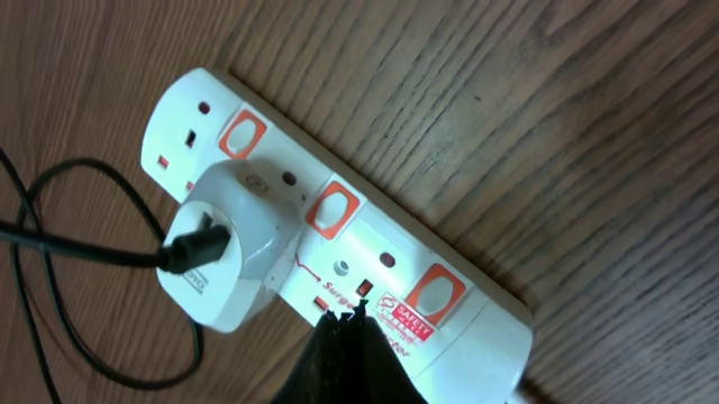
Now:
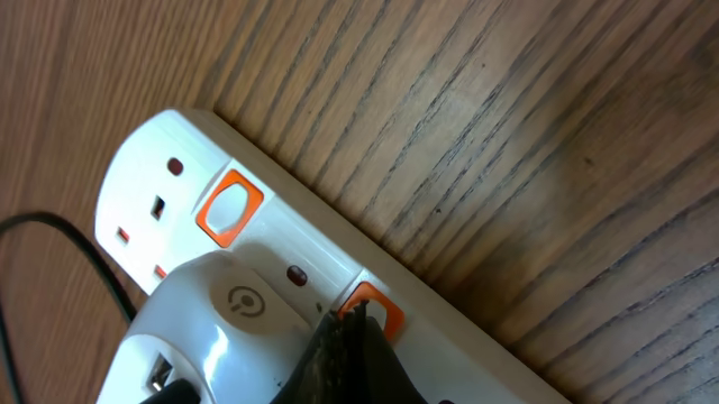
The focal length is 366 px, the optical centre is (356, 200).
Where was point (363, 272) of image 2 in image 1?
[333, 175]
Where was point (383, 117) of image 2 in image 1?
[349, 73]
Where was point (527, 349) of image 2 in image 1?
[444, 229]
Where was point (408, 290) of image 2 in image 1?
[364, 188]
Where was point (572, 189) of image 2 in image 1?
[468, 117]
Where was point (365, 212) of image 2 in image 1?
[337, 141]
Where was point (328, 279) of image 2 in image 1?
[310, 180]
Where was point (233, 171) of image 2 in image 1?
[245, 110]
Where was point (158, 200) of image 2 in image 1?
[191, 133]
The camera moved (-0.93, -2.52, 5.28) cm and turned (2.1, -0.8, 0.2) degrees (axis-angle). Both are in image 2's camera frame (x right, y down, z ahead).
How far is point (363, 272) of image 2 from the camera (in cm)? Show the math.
In image 1: (333, 175)
Lens distortion: small
Without the rotation = (333, 175) rotated by (-2.1, 0.8, -0.2) degrees = (338, 189)
Disparity in y = 189 − 272 = -83 px
Pixels from centre = 189 − 200 = -11 px
Depth = (focal length × move down − pixels from centre × move ahead) / disparity = (366 × (-2.52) − (-11) × 5.28) / (-83) = (-922.32 − (-58.08)) / (-83) = -864.24 / (-83) = 10.4 cm
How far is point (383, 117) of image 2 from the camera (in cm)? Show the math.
In image 1: (349, 73)
Lens distortion: small
Without the rotation = (349, 73) rotated by (-2.1, 0.8, -0.2) degrees = (354, 88)
Disparity in x = 354 − 383 = -29 px
Pixels from centre = 354 − 356 = -2 px
Depth = (focal length × move right − pixels from centre × move ahead) / disparity = (366 × (-0.93) − (-2) × 5.28) / (-29) = (-340.38 − (-10.56)) / (-29) = -329.82 / (-29) = 11.4 cm
